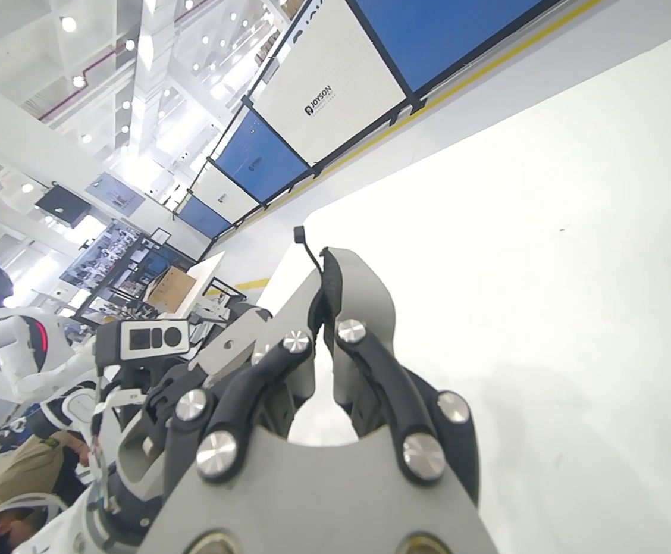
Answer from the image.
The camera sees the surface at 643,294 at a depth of 0.17 metres.
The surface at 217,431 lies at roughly 0.07 metres from the camera.
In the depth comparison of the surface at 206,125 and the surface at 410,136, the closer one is the surface at 410,136.
